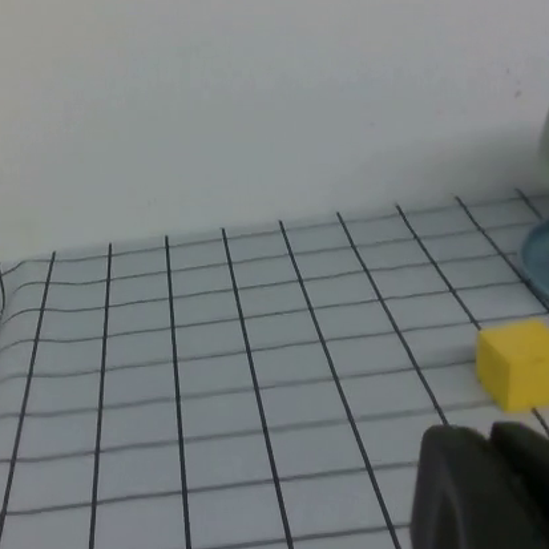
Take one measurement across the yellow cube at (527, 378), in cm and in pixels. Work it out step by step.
Actual size ~ 5.3 cm
Opposite edges: (518, 322), (532, 409)
Size in pixels = sqrt((532 - 518)**2 + (409 - 322)**2) = 88 px
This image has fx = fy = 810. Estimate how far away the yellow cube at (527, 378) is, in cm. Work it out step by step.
Depth = focal length * actual size / size in pixels = 810 * 5.3 / 88 = 48.8 cm
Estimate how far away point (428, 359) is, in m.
0.549
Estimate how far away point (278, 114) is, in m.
0.710
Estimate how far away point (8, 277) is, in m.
0.747
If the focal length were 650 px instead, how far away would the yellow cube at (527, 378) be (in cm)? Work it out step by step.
Depth = focal length * actual size / size in pixels = 650 * 5.3 / 88 = 39.1 cm
